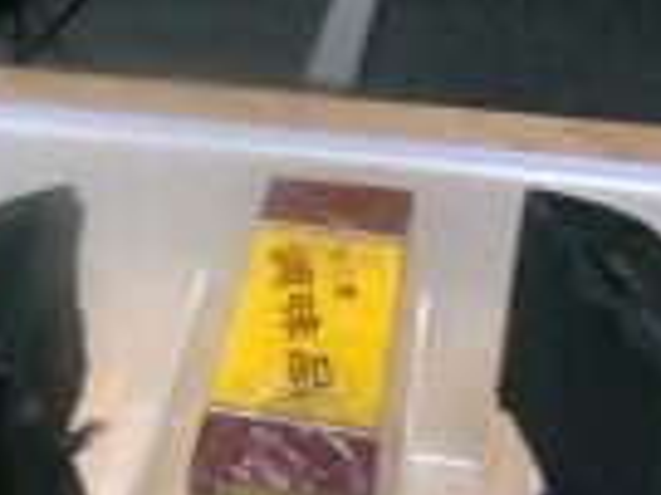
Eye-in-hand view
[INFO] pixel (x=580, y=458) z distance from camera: 9.1 cm.
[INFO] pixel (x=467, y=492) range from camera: 27.3 cm.
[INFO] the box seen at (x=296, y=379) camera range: 14.2 cm.
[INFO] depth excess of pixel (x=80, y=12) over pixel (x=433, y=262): 146.7 cm.
